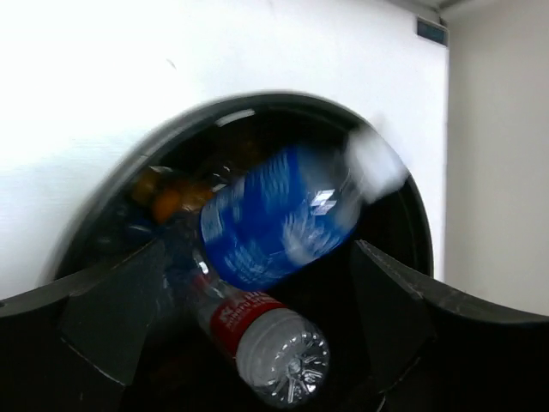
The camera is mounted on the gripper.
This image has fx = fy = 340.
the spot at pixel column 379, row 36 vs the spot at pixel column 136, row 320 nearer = The spot at pixel column 136, row 320
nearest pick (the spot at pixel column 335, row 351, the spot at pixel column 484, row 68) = The spot at pixel column 335, row 351
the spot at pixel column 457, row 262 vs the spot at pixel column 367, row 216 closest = The spot at pixel column 367, row 216
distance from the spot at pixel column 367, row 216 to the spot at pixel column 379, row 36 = 18.2 inches
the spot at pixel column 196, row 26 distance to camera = 15.8 inches
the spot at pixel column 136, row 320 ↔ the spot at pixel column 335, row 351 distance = 7.8 inches
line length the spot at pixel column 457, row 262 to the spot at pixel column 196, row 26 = 29.2 inches
